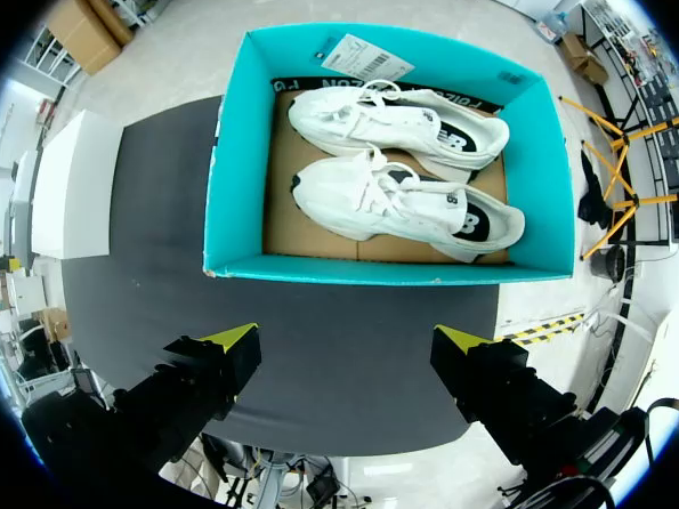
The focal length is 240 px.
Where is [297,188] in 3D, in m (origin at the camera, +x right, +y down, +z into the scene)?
(-0.052, -0.080, 0.284)

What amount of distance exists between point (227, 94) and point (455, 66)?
0.942 feet

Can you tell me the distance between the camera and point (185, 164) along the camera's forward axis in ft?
1.139

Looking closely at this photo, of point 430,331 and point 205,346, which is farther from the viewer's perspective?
point 430,331

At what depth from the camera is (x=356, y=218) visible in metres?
0.268

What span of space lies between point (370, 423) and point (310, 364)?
17.1 cm

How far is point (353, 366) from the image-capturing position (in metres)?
0.357

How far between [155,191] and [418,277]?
466mm

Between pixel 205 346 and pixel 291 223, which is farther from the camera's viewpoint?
pixel 291 223

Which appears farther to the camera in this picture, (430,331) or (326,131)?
(430,331)

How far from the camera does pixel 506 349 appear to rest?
0.068 metres

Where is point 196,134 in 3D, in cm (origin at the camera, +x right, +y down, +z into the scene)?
(-26.2, -21.5, 34.4)

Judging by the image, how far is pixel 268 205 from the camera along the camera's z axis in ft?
1.114

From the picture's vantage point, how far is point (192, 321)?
0.361 meters

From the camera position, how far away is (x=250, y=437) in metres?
0.374

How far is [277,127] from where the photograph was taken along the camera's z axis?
32.8cm

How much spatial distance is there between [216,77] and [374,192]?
0.645m

